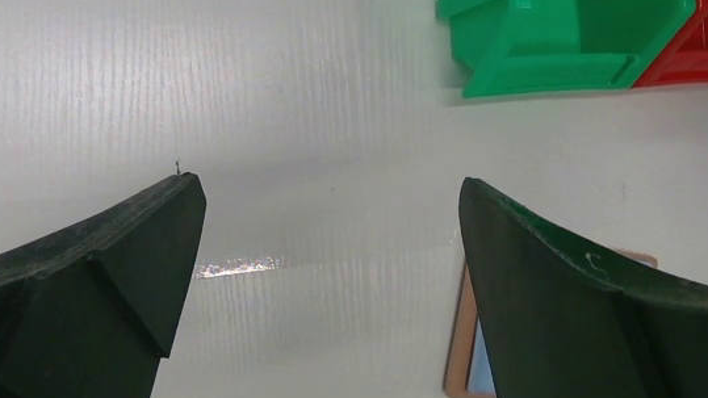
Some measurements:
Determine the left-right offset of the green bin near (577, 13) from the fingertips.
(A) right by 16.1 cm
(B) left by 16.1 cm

A

